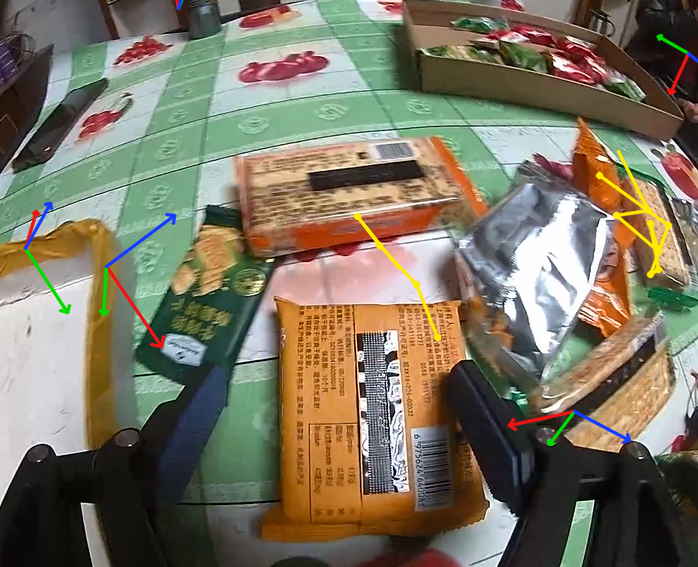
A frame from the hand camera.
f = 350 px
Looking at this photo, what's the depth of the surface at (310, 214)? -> 6.0 inches
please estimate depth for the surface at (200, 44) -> 13.6 inches
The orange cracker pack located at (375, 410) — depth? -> 4.5 inches
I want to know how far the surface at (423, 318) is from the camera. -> 5.3 inches
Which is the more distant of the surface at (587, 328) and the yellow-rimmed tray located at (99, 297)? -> The surface at (587, 328)
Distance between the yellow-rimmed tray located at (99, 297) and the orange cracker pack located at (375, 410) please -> 4.7 inches
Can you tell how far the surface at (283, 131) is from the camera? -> 8.8 inches
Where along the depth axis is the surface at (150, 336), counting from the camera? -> 5.5 inches
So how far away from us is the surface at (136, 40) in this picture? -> 13.8 inches
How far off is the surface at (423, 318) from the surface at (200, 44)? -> 17.7 inches
